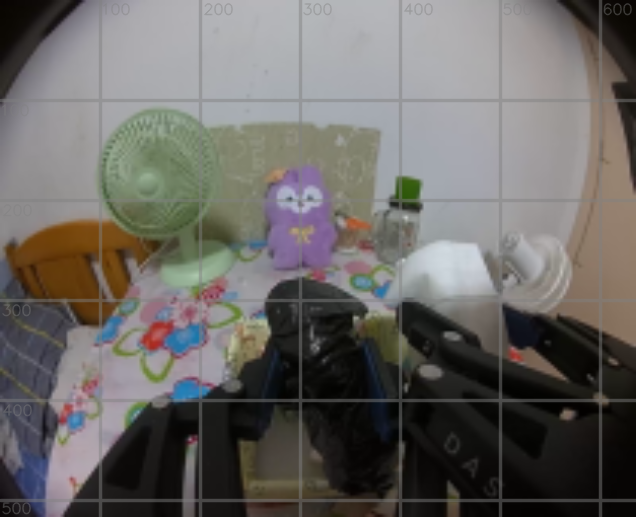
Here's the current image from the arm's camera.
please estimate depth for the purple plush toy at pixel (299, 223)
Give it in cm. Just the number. 45.6
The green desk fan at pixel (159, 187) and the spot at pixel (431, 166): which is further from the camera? spot at pixel (431, 166)
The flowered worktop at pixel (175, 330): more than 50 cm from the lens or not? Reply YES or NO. NO
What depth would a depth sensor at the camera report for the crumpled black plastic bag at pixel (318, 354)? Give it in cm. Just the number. 9.8
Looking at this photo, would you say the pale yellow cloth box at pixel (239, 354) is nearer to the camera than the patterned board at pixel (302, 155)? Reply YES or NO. YES
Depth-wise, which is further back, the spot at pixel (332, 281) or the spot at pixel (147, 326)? spot at pixel (332, 281)
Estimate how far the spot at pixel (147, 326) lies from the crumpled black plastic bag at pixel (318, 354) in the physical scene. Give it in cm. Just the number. 36.6
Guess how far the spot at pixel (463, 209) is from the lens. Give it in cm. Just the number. 61.4
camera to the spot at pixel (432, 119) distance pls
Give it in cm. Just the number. 47.0
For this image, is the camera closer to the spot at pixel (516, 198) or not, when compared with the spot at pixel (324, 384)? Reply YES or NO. NO
